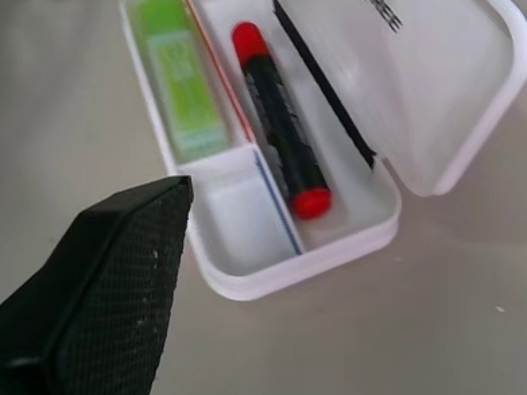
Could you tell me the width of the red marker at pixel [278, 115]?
approx. 15 millimeters
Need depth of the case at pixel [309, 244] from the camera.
approx. 223 millimeters
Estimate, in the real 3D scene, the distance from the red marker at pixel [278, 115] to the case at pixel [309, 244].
approx. 62 millimeters
